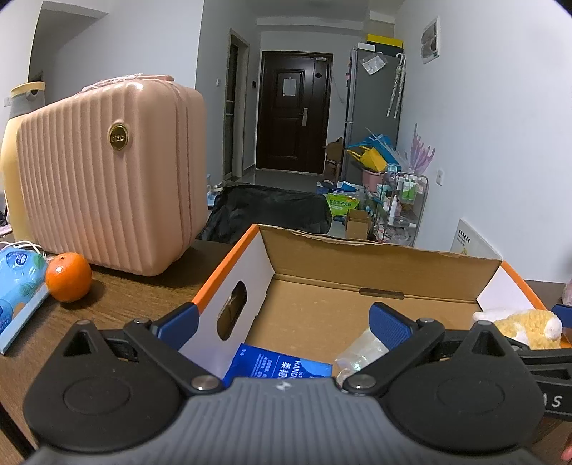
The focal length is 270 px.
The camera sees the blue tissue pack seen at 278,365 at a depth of 18.0 cm.
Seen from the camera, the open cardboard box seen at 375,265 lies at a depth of 30.1 cm.
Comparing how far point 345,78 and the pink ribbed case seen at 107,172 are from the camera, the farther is point 345,78.
